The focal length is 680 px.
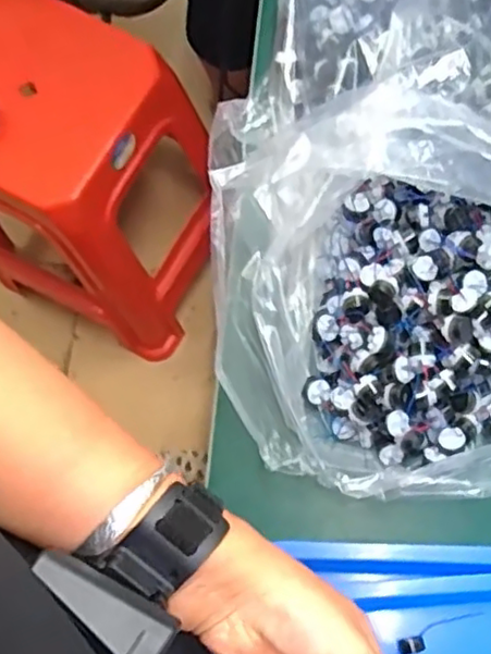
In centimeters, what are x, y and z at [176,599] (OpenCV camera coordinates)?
(-3.2, 13.1, 32.1)

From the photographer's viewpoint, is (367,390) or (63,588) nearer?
(63,588)

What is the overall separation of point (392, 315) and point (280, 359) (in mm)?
98

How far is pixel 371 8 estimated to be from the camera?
642 millimetres

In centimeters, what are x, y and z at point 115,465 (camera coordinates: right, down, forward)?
(-5.8, 6.6, 32.2)

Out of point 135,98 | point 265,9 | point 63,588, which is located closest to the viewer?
point 63,588

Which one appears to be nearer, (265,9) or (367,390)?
(367,390)

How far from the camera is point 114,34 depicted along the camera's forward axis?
3.588 ft

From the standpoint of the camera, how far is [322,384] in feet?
1.88

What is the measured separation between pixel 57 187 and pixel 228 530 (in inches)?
31.52

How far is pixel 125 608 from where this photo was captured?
0.30 metres

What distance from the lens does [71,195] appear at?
3.354ft

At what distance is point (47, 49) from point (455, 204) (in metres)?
0.74

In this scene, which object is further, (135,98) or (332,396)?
(135,98)

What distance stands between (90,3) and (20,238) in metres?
0.51

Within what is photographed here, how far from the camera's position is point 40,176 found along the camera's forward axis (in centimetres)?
104.3

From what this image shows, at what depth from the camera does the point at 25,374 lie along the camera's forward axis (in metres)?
0.33

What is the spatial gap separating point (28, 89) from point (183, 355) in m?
0.58

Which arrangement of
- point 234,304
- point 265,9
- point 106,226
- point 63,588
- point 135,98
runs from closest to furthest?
point 63,588 → point 234,304 → point 265,9 → point 135,98 → point 106,226

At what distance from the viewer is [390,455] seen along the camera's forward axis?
55.1 centimetres

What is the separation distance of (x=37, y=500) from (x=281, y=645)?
0.13 meters

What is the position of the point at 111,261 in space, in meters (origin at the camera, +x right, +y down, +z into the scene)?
(-0.208, -0.094, 1.192)

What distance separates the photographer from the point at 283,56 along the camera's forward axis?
0.66m
